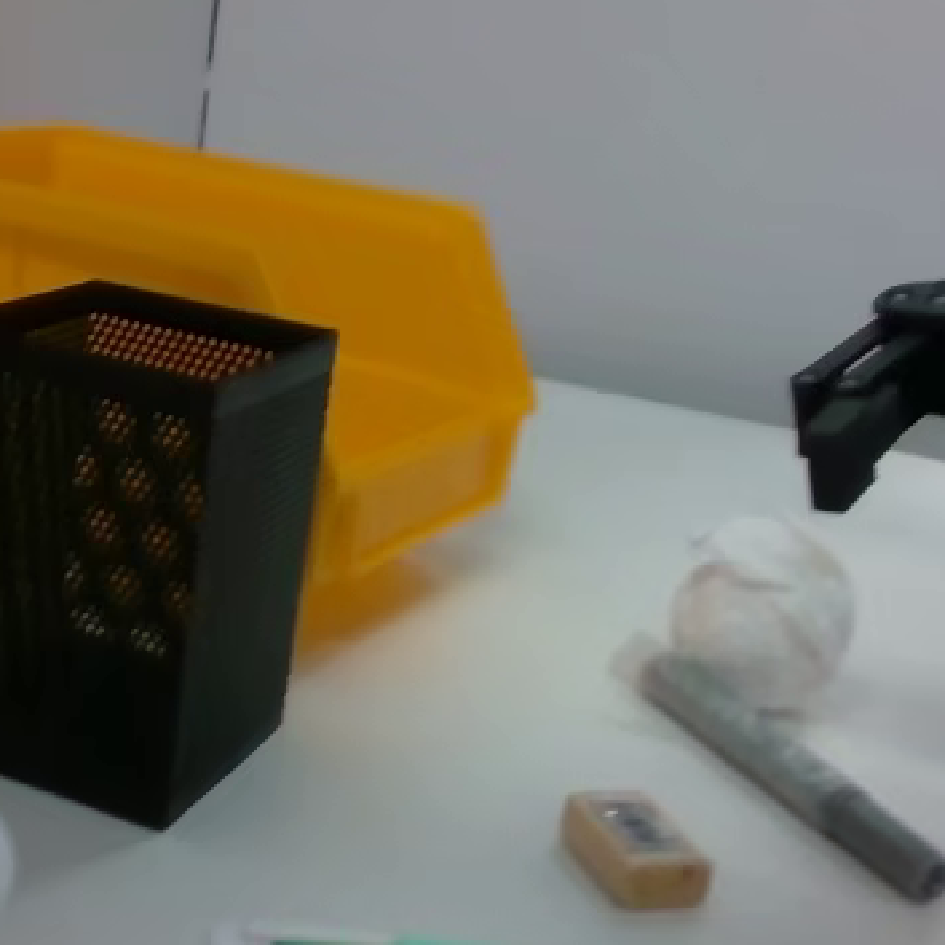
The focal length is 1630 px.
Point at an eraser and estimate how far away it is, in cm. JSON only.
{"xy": [625, 841], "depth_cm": 37.8}
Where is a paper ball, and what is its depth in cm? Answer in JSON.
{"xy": [764, 614], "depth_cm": 46.0}
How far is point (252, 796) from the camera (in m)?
0.41
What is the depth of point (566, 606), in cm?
54.6
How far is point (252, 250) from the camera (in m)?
0.44
